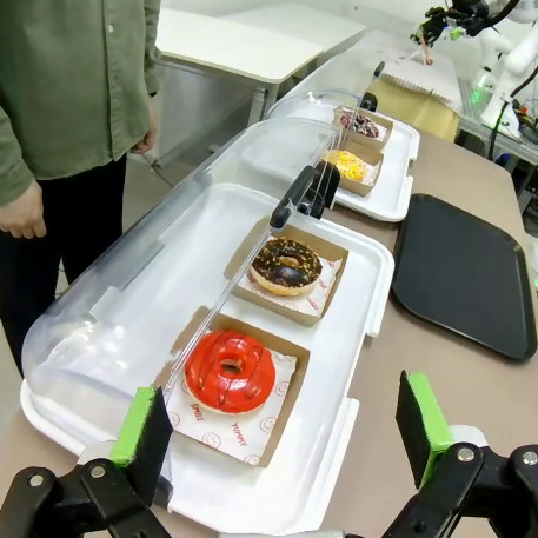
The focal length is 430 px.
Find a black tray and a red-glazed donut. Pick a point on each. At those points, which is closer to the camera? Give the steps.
Black tray: at (463, 279), depth ~ 63.5 cm
Red-glazed donut: at (230, 370), depth ~ 43.9 cm
Compare the depths: 43.9 < 63.5
Answer: red-glazed donut
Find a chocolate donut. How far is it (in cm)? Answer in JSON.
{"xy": [287, 267], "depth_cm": 53.5}
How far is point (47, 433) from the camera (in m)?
0.340
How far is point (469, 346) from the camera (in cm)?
53.3
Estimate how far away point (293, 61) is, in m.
1.300
